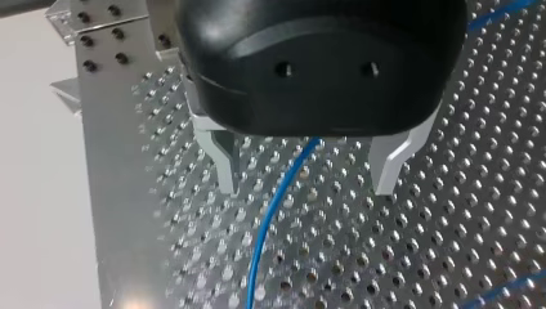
Question: distance camera pixel (66, 59)
Report lengths in millimetres. Answer in JSON.
Answer: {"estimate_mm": 413}

Question: distance camera pixel (65, 14)
Report lengths in millimetres. Answer in JSON.
Answer: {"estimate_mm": 417}

Question: distance camera pixel (408, 219)
Report lengths in millimetres. Answer in JSON.
Answer: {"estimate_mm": 306}

Question: distance camera pixel (486, 129)
Report lengths in millimetres. Answer in JSON.
Answer: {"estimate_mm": 338}

Question: distance camera pixel (156, 143)
Report lengths in millimetres. Answer in JSON.
Answer: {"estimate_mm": 335}

Question: distance camera pixel (475, 135)
Report lengths in millimetres. Answer in JSON.
Answer: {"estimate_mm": 338}

